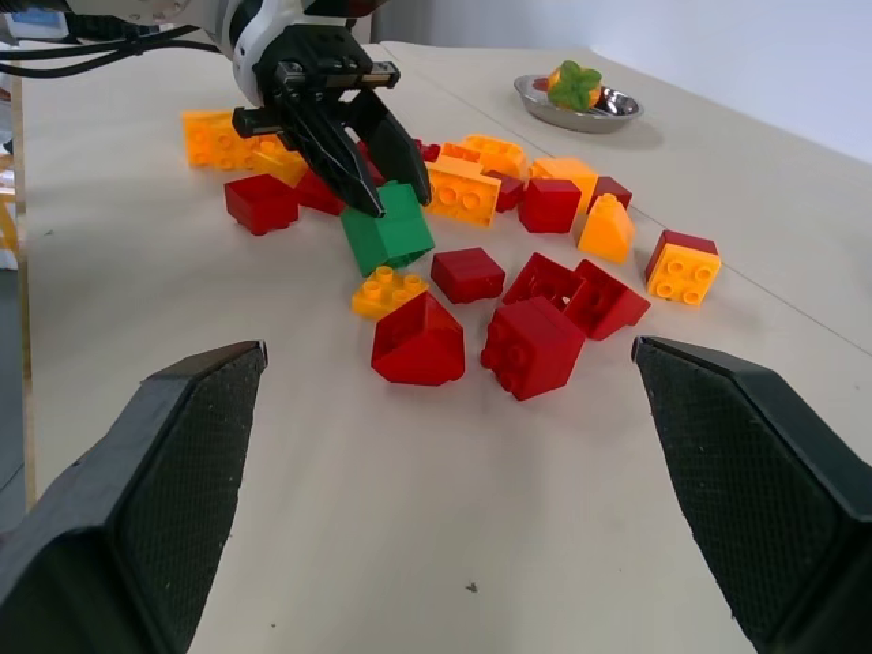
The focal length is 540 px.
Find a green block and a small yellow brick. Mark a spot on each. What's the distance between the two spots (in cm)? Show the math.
Green block: at (387, 232), depth ≈ 27.5 cm
Small yellow brick: at (384, 290), depth ≈ 27.1 cm
Difference in the image plane ≈ 3.0 cm
Depth difference = 27.5 - 27.1 = 0.4 cm
Total distance = sqrt(difference in the image plane^2 + depth difference^2) = sqrt(3.0^2 + 0.4^2) = 3.0 cm
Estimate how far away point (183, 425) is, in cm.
6.8
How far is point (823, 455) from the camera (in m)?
0.062
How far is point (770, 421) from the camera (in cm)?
6.7
